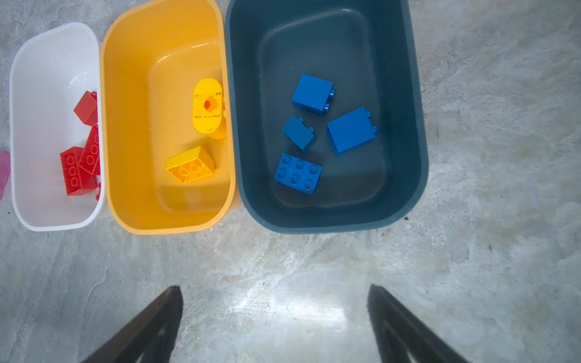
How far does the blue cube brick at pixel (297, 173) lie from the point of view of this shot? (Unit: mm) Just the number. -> 231
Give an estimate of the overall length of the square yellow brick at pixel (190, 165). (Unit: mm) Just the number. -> 53
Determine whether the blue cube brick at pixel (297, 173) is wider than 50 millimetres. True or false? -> False.
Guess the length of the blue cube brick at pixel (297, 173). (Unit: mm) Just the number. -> 47
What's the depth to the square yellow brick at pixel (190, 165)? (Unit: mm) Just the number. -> 248
